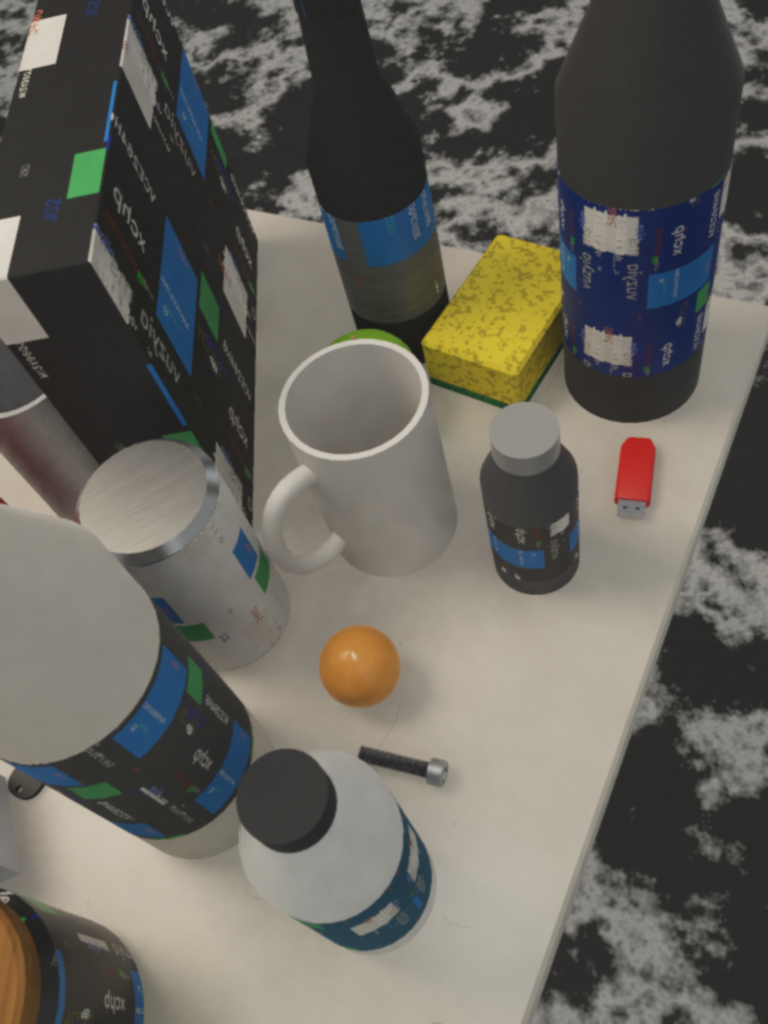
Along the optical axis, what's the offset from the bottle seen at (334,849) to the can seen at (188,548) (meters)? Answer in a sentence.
The range offset of the can seen at (188,548) beyond the bottle seen at (334,849) is 0.086 meters.
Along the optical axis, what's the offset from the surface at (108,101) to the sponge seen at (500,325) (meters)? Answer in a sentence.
The range offset of the sponge seen at (500,325) beyond the surface at (108,101) is 0.114 meters.
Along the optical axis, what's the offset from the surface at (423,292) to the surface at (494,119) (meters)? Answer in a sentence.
The range offset of the surface at (494,119) beyond the surface at (423,292) is 1.187 meters.
